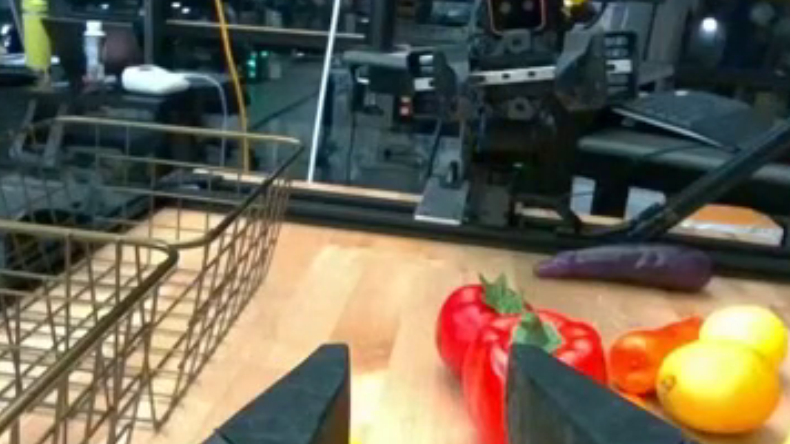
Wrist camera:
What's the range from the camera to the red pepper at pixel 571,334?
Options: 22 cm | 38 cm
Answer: 38 cm
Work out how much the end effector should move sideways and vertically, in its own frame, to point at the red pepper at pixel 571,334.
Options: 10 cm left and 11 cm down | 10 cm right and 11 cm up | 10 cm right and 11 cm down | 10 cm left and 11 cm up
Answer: 10 cm right and 11 cm down
